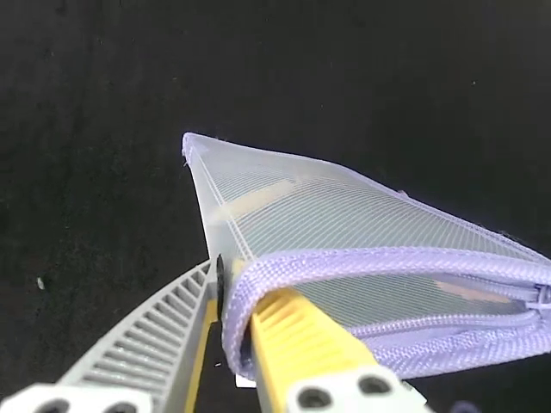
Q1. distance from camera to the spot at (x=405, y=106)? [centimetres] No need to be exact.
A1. About 31 centimetres from the camera.

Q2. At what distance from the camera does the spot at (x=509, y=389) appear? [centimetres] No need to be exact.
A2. The spot at (x=509, y=389) sits about 32 centimetres away.

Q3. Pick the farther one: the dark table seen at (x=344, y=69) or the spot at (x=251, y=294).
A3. the dark table seen at (x=344, y=69)

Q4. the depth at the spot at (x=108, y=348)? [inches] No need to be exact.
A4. It's about 3 inches away.

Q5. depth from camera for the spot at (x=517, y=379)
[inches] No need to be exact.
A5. 13 inches from the camera.

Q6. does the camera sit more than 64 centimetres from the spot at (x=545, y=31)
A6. no

